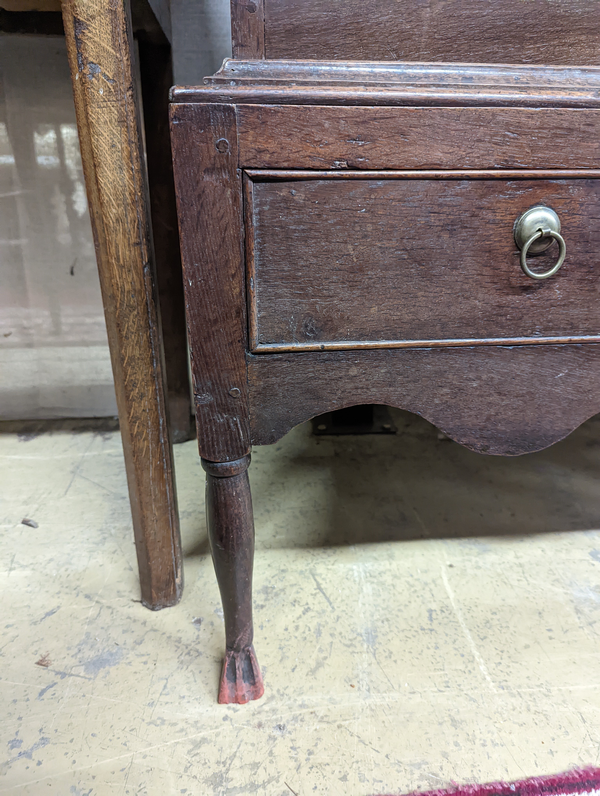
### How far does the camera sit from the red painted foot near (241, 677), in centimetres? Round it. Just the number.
66

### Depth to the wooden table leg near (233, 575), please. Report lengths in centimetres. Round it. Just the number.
63

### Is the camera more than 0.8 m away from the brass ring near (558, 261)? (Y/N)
N

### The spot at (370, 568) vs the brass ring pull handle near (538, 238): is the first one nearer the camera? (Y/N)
N

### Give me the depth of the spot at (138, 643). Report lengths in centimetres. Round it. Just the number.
73

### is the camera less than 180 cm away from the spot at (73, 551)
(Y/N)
Y

